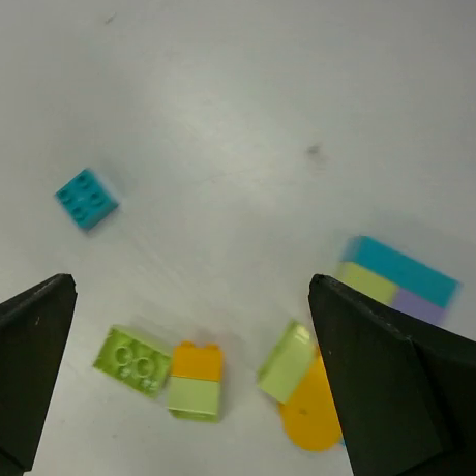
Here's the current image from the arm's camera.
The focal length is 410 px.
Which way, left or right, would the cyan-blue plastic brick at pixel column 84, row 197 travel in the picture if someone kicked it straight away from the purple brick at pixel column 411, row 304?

left

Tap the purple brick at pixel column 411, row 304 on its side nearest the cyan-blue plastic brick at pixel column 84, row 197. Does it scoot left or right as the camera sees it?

right

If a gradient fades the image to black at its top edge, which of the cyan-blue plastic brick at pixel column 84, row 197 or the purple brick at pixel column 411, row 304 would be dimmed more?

the cyan-blue plastic brick

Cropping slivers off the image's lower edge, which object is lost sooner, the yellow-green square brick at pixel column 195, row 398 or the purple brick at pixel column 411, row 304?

the yellow-green square brick

